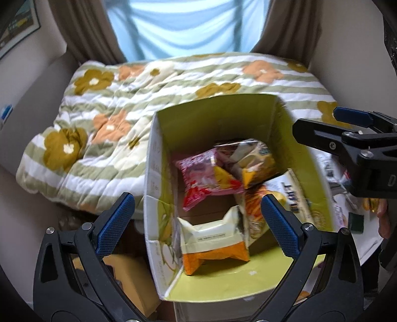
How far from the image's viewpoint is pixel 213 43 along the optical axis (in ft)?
3.479

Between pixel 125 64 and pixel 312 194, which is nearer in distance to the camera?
pixel 312 194

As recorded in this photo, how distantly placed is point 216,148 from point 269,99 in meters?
0.162

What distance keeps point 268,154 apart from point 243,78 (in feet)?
2.730

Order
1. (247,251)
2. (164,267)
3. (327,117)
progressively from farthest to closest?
(327,117) → (247,251) → (164,267)

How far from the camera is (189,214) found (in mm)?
310

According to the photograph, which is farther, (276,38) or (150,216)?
(276,38)

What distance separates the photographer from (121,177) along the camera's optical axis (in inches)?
22.36

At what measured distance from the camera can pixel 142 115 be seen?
30.94 inches

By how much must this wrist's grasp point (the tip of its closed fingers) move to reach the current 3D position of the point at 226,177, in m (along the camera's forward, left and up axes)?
(0.145, -0.050, -0.010)

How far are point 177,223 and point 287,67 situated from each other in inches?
52.74

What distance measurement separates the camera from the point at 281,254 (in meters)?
0.210

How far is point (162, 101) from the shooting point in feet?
2.739

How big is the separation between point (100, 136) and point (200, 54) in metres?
0.978

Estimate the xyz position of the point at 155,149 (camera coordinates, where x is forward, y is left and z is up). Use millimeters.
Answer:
(259, 77, 7)

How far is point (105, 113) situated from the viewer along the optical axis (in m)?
0.767

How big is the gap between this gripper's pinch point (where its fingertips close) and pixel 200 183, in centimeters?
14.7

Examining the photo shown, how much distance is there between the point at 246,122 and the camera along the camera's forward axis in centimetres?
33.6

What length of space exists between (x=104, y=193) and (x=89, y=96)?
2.251 ft

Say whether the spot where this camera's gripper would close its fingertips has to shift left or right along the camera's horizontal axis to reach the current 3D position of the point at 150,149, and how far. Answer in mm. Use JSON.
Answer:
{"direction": "left", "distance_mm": 79}

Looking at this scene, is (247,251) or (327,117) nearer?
(247,251)

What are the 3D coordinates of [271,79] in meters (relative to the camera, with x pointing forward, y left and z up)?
(0.901, -0.516, 0.530)

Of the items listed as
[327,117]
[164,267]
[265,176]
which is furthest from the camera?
[327,117]

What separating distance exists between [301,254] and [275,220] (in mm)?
37

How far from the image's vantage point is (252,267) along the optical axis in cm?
20.5

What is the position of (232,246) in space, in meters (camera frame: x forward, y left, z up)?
(0.219, -0.056, -0.158)

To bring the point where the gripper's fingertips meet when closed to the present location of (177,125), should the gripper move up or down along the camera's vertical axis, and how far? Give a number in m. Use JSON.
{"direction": "up", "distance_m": 0.094}
